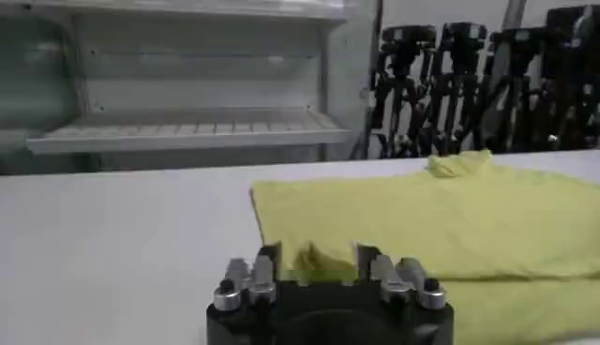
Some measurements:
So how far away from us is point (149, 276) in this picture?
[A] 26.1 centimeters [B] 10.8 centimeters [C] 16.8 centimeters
A
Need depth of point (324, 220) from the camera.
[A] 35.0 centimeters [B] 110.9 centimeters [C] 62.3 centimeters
A
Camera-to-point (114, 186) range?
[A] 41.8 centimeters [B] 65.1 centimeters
A
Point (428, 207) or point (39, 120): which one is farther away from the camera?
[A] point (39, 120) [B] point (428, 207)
A
